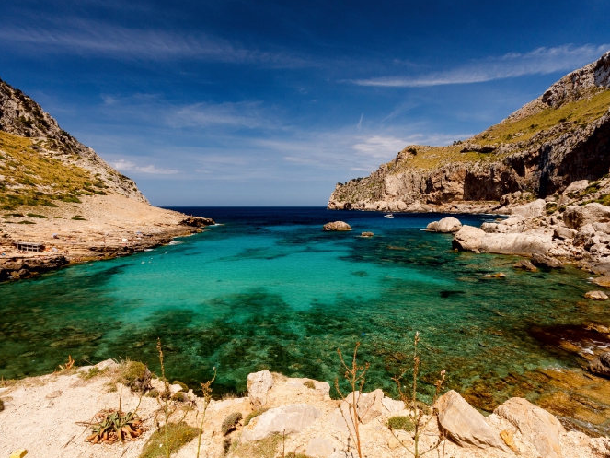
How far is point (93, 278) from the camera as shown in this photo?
89.8 ft

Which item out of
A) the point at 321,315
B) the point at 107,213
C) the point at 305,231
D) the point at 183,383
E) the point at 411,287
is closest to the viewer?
the point at 183,383

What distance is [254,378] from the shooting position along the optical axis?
972 cm

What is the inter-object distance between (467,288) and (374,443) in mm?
21919

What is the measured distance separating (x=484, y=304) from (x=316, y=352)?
543 inches

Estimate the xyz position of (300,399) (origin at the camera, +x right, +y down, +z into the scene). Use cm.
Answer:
(-16, 522, 912)

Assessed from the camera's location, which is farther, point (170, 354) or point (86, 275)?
point (86, 275)

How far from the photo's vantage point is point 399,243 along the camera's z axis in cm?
5321

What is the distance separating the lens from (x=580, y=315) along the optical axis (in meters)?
18.7

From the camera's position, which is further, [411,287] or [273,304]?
[411,287]

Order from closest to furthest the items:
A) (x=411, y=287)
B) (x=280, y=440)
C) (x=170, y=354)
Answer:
(x=280, y=440) < (x=170, y=354) < (x=411, y=287)

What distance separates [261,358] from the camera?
13.9 meters

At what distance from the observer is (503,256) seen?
127 feet

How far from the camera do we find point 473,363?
1335 cm

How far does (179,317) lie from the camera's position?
1881 cm

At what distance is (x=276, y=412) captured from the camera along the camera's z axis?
7.72 meters

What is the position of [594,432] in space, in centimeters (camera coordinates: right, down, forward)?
(832, 587, 890)

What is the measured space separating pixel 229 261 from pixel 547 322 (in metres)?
31.5

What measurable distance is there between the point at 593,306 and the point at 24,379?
98.2 ft

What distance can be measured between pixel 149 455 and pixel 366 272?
90.6 feet

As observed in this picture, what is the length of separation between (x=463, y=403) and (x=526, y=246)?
38.7m

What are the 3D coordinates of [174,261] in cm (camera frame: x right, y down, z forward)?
(-1648, 411, 3700)
